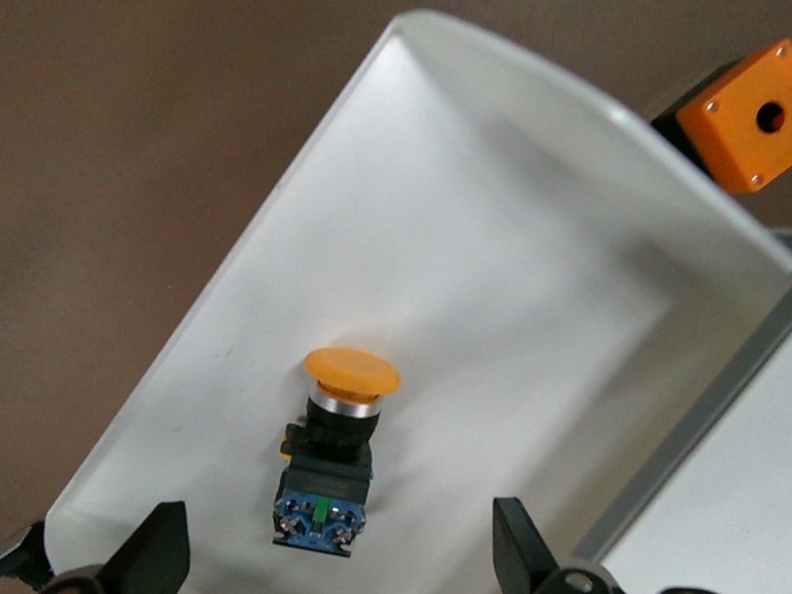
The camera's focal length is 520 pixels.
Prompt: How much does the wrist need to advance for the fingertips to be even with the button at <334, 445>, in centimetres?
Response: 4.0 centimetres

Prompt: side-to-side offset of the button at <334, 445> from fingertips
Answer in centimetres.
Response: Left: 0.5 centimetres

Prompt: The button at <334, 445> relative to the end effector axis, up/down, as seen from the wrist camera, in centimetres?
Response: Up: 0.6 centimetres

